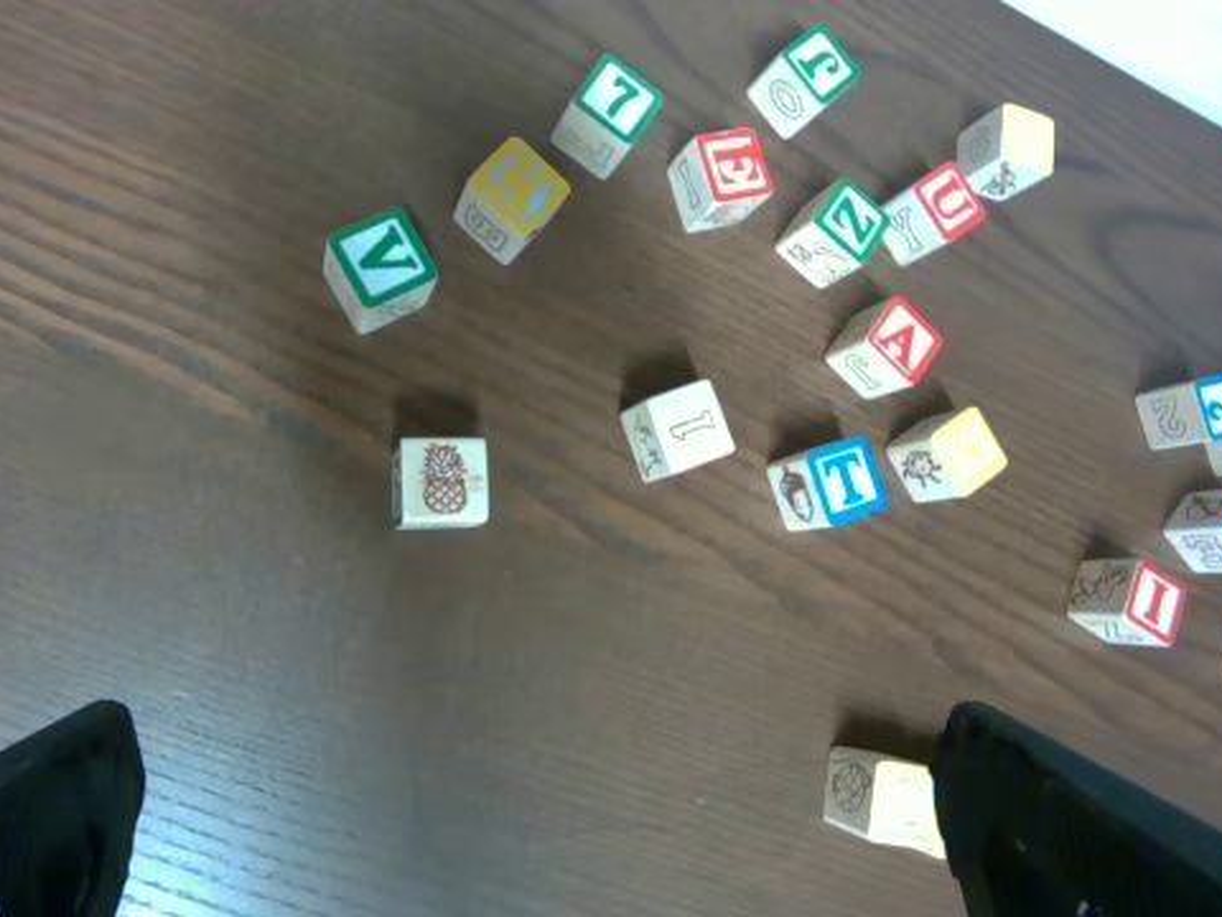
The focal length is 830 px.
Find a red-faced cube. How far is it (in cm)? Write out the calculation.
Pixel: (719, 177)
Opposite edges: (673, 192), (765, 164)
Size in pixels = √((765 - 673)² + (192 - 164)²) = 96 px
Actual size ≈ 4.0 cm
Distance = focal length · actual size / size in pixels = 830 · 4.0 / 96 = 34.6 cm
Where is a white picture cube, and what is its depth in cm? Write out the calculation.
Pixel: (673, 424)
Opposite edges: (632, 447), (721, 414)
Size in pixels = √((721 - 632)² + (447 - 414)²) = 95 px
Actual size ≈ 3.6 cm
Distance = focal length · actual size / size in pixels = 830 · 3.6 / 95 = 31.5 cm
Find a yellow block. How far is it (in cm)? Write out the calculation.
Pixel: (515, 182)
Opposite edges: (491, 158), (549, 216)
Size in pixels = √((549 - 491)² + (216 - 158)²) = 82 px
Actual size ≈ 3.0 cm
Distance = focal length · actual size / size in pixels = 830 · 3.0 / 82 = 30.4 cm
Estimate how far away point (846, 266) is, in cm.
35.6
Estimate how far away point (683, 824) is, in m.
0.32
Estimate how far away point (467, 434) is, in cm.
32.3
